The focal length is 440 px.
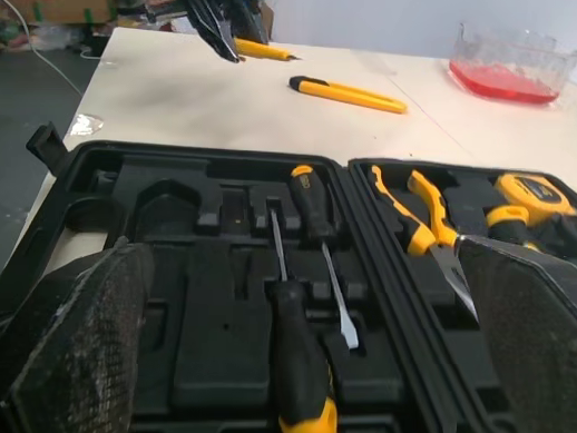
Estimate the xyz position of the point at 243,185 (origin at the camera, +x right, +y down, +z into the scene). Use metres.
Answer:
(-0.034, -0.024, 0.326)

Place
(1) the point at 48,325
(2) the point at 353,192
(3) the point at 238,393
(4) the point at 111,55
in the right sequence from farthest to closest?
(4) the point at 111,55 → (2) the point at 353,192 → (3) the point at 238,393 → (1) the point at 48,325

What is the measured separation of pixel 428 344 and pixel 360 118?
0.343m

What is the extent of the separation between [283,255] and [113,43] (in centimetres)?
49.1

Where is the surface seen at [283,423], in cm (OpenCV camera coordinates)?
(-0.2, 8.2, 17.4)

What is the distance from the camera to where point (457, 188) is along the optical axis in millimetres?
338

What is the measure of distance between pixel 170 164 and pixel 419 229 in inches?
7.06

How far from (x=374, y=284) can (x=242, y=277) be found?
0.239 feet

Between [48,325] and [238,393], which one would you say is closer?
[48,325]

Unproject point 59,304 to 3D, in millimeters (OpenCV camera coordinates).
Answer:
(-34, 13, 64)

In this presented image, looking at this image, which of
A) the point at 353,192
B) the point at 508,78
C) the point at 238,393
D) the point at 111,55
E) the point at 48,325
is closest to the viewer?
the point at 48,325

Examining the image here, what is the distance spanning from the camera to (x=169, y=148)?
1.062 ft

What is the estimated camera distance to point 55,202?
25.1cm

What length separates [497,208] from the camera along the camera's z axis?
32.7 centimetres

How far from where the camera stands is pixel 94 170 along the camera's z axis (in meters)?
0.309

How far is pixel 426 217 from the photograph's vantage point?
308 mm

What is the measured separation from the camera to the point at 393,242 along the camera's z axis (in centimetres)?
26.5

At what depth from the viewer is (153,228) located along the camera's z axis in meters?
0.271

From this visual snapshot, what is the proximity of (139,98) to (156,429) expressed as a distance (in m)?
0.368

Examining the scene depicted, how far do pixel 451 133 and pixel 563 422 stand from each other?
48.7cm

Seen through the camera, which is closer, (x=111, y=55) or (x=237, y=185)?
(x=237, y=185)

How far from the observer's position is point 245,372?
0.190 m

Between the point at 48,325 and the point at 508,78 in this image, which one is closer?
the point at 48,325
